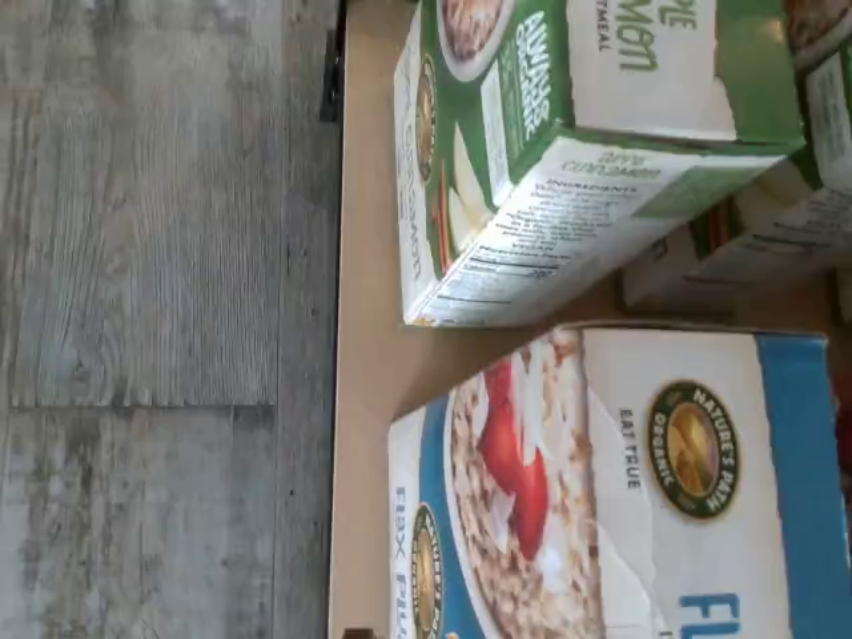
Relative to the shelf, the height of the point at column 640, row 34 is 20.5 centimetres.
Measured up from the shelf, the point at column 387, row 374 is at 0.0 centimetres.
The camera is 36.6 centimetres above the shelf.
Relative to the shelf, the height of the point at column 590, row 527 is 20.8 centimetres.
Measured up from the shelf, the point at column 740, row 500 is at 20.8 centimetres.
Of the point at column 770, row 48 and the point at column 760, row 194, the point at column 760, row 194 is lower.
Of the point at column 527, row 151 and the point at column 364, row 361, the point at column 364, row 361 is lower.
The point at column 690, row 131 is 20.5 centimetres above the shelf.
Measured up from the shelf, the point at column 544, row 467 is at 18.8 centimetres.
